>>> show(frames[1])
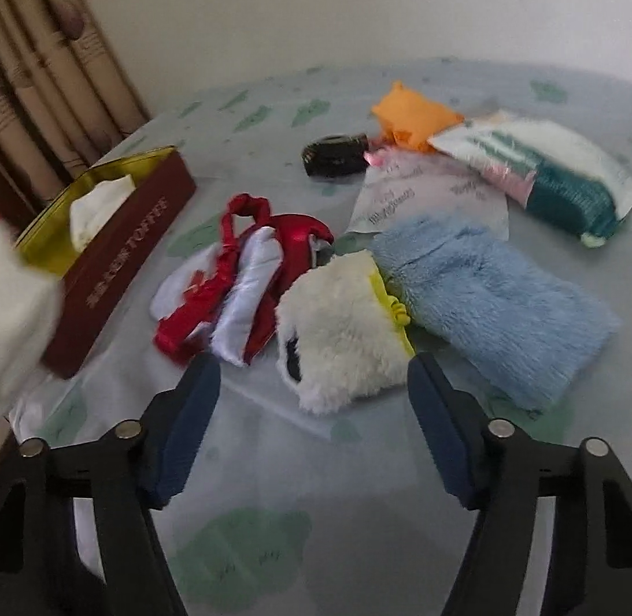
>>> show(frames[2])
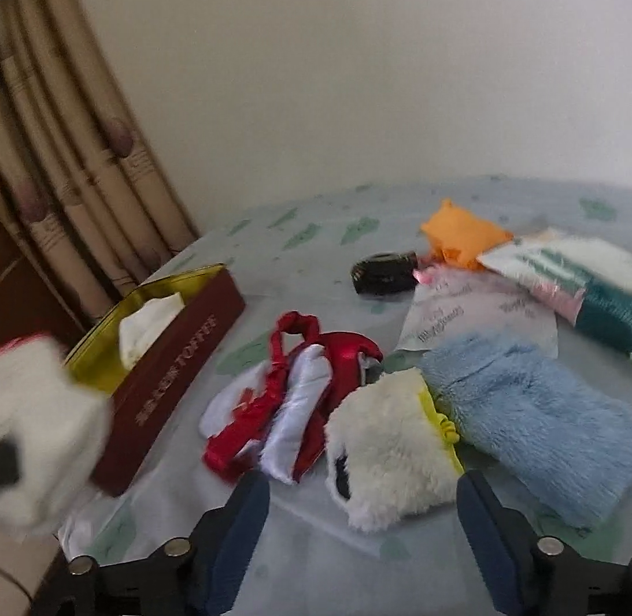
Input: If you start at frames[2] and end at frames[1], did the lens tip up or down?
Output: down
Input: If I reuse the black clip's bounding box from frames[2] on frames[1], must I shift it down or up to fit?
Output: up
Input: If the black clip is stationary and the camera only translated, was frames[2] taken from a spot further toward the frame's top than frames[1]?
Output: yes
